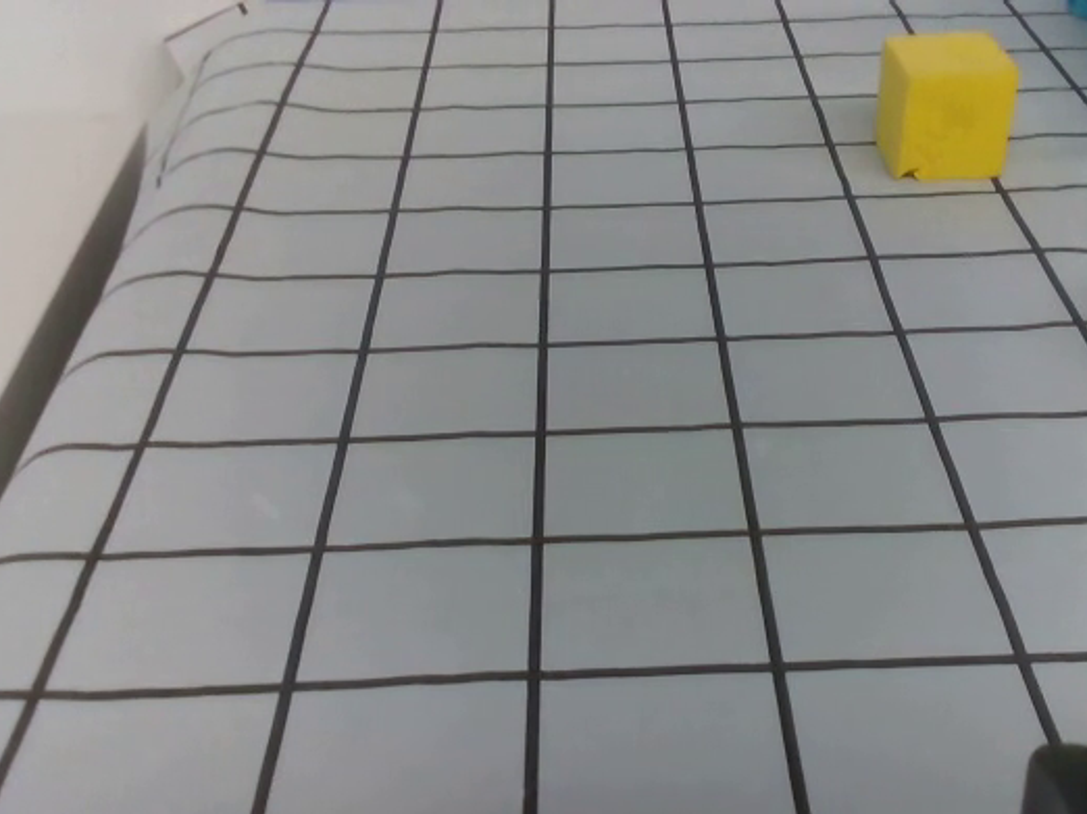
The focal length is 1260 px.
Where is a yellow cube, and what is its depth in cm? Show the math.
Pixel: (948, 84)
Edge pixels: (879, 107), (1013, 107)
Apparent span = 1013 - 879 = 134 px
True span ≈ 4.4 cm
Distance from the camera = focal length · true span / apparent span = 1260 · 4.4 / 134 = 41.4 cm
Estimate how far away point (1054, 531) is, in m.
0.289
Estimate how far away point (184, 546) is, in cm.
28.8
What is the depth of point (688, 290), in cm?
37.6
